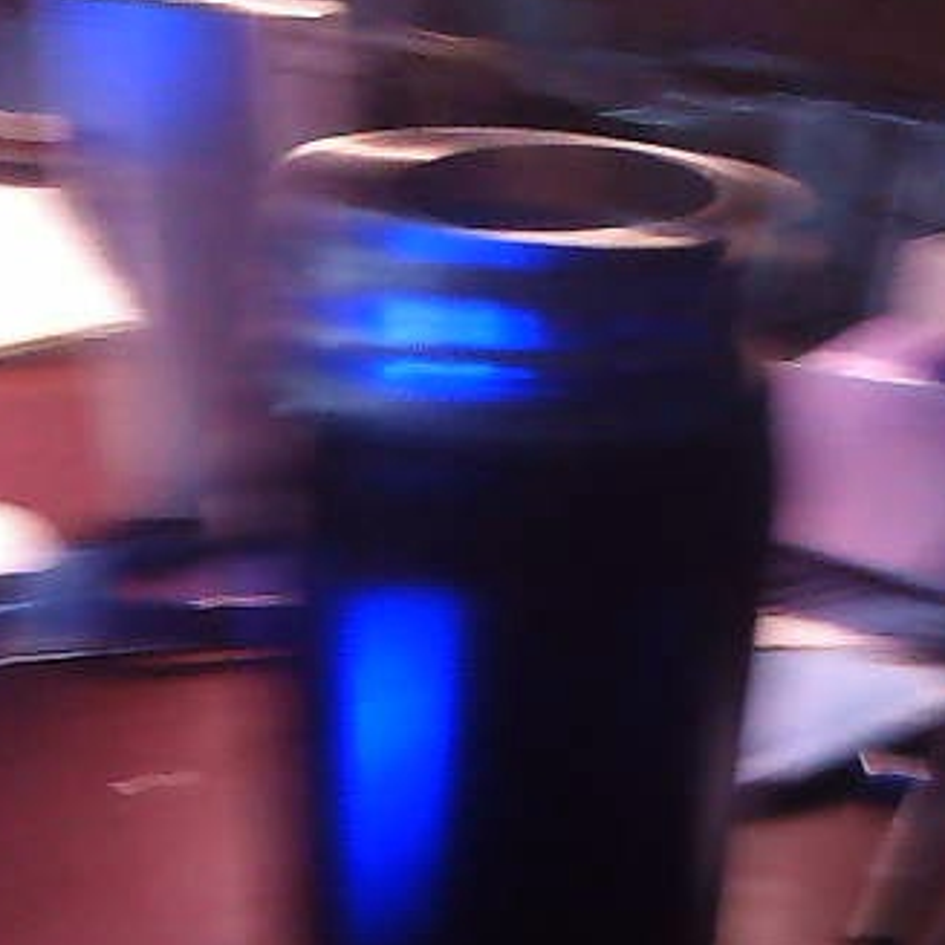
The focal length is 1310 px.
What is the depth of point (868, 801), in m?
0.368
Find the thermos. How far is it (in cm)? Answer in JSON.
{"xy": [515, 752], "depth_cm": 14.3}
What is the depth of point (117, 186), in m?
0.411
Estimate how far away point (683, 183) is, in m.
0.142
